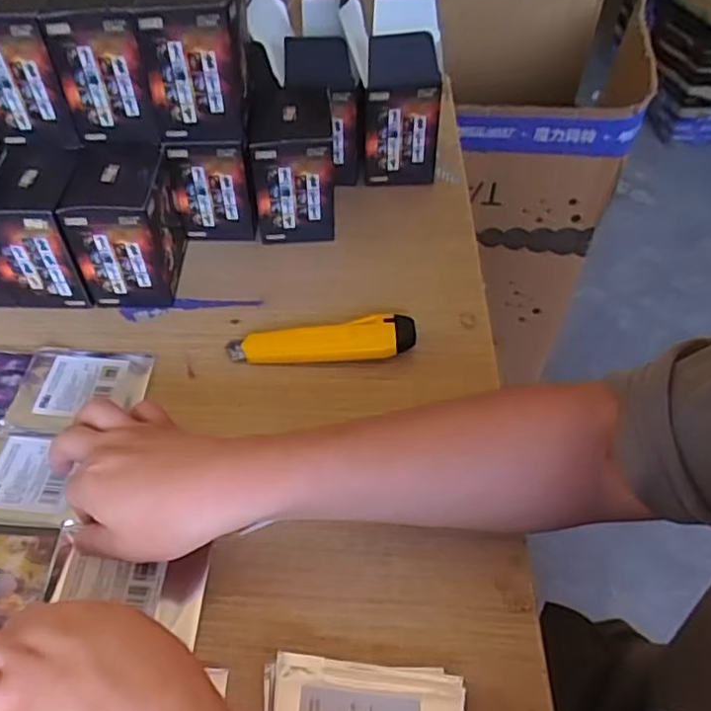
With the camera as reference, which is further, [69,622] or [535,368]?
[535,368]

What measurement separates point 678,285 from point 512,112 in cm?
99.9

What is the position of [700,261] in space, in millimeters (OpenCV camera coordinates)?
(864, -235, 1685)

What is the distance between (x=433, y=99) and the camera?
0.590m

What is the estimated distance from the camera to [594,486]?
378mm

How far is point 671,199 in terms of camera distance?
1.836 metres

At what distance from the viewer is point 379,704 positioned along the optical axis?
1.066ft

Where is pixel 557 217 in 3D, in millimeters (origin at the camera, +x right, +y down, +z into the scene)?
(287, -197, 939)

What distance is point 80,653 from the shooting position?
0.274 m

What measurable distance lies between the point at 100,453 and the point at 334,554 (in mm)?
163

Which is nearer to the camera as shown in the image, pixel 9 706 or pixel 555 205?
pixel 9 706

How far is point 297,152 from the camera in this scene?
529mm

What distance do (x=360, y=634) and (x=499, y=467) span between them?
0.427 feet

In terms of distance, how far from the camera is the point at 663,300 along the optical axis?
159.2 centimetres

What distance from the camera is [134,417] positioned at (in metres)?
0.386

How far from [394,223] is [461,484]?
0.341m

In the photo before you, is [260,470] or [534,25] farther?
[534,25]

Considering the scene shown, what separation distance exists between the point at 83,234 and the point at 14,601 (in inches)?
10.99

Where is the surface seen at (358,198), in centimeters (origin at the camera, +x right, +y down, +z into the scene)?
(0.1, -16.1, 64.9)

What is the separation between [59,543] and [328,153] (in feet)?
1.224

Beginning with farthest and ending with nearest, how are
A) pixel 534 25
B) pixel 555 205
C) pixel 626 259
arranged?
1. pixel 626 259
2. pixel 534 25
3. pixel 555 205

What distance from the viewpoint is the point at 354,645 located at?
1.189 feet

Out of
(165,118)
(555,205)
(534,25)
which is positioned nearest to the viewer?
(165,118)
